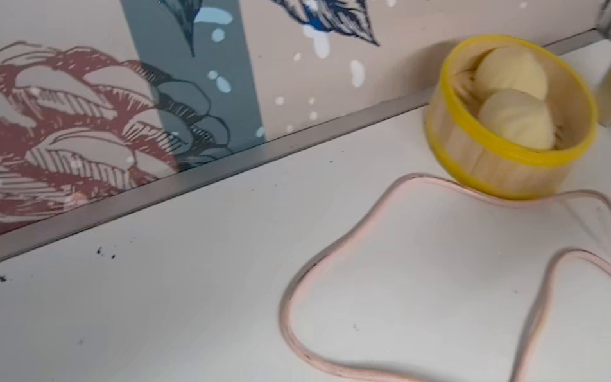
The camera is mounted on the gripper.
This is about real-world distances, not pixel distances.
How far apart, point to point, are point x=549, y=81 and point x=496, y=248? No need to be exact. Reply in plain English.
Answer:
Best guess: 195 mm.
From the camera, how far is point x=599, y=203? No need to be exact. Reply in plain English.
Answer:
Close to 412 mm.
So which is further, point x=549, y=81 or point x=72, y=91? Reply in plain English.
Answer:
point x=549, y=81
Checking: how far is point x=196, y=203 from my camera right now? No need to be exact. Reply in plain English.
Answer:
About 397 mm.
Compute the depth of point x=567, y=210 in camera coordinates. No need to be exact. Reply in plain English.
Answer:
Its depth is about 404 mm.
